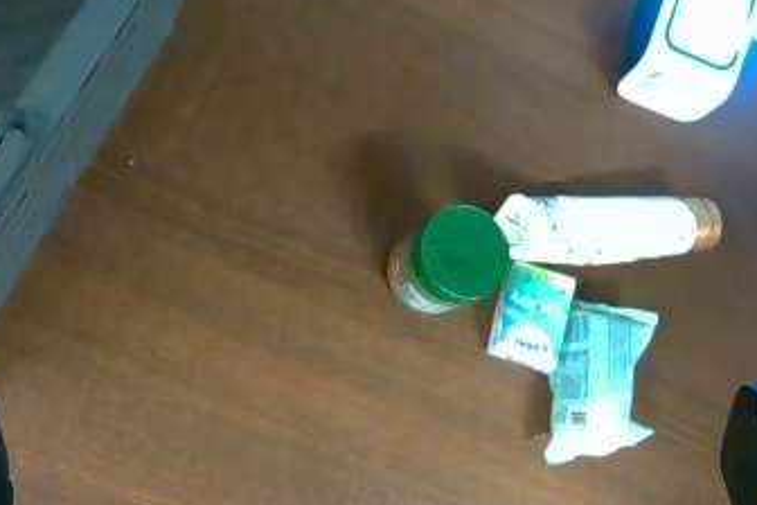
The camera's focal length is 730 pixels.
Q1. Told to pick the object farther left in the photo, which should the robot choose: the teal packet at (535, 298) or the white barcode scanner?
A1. the teal packet

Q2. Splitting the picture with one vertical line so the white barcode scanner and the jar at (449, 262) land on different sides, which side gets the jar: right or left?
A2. left

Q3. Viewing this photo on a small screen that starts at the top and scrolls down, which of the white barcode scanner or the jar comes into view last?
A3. the jar

